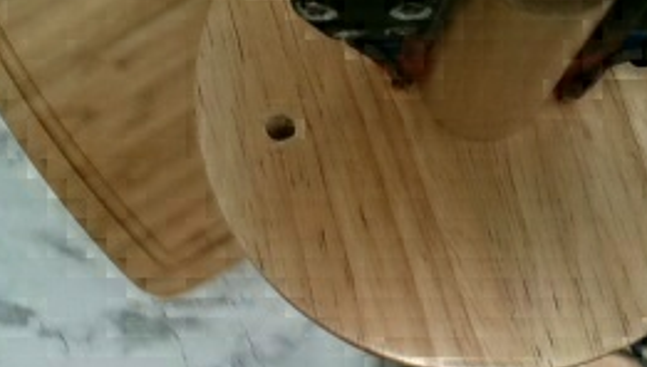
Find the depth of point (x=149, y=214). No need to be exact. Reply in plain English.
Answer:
41 cm from the camera.
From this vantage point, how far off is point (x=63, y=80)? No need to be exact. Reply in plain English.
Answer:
Depth: 42 cm.
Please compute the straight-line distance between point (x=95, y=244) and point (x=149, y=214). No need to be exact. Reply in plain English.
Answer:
Close to 3 cm.
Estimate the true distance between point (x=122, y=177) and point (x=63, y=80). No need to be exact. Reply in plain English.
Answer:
My estimate is 6 cm.
